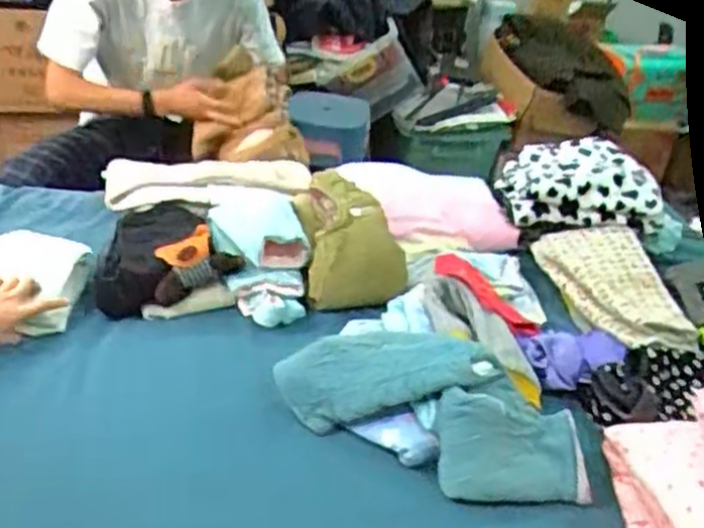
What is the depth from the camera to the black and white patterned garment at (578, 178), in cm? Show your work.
Opposite edges: (491, 180), (660, 187)
True span parallel to the image plane ≈ 34.2 cm
Span in the image = √((660 - 491)² + (187 - 180)²) = 169 px
Focal length ≈ 750 px
Distance = focal length × true span / span in the image = 750 × 34.2 / 169 = 151.8 cm
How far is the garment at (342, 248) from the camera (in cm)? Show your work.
Opposite edges: (333, 169), (333, 310)
True span parallel to the image plane ≈ 24.8 cm
Span in the image = 310 - 169 = 141 px
Distance = focal length × true span / span in the image = 750 × 24.8 / 141 = 131.9 cm
